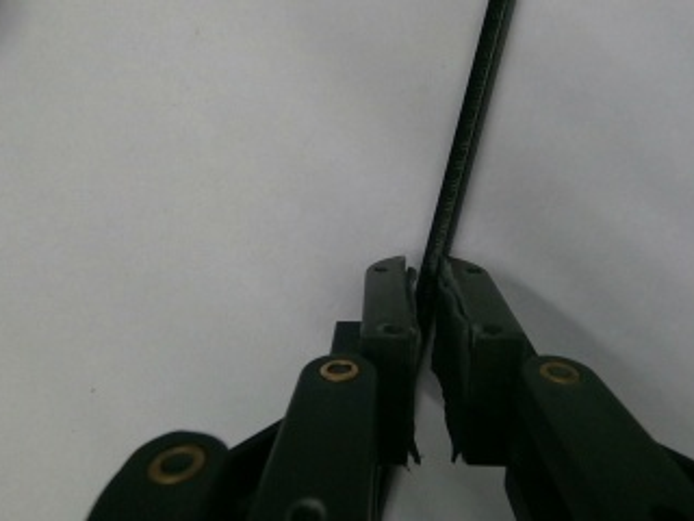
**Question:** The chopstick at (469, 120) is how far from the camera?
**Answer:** Approximately 10.9 centimetres.

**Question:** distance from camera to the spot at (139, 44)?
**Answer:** Approximately 12.3 centimetres.

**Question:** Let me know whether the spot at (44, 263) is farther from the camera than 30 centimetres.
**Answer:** No.

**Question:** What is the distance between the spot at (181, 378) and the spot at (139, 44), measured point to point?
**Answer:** Approximately 8.5 centimetres.

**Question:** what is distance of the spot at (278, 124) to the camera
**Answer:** Approximately 11.6 centimetres.

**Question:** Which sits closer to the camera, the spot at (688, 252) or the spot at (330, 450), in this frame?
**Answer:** The spot at (330, 450).

